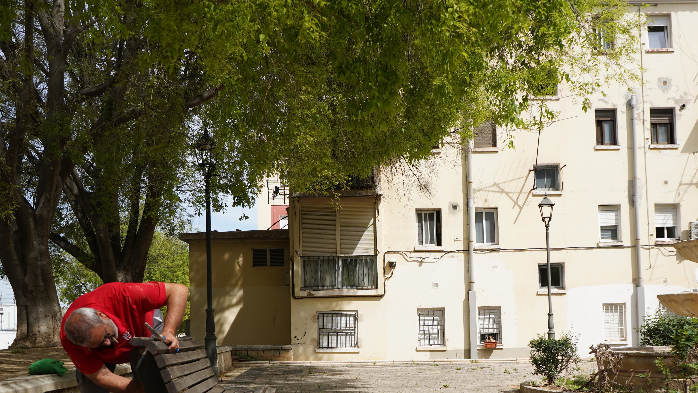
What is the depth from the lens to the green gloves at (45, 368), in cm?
700.4
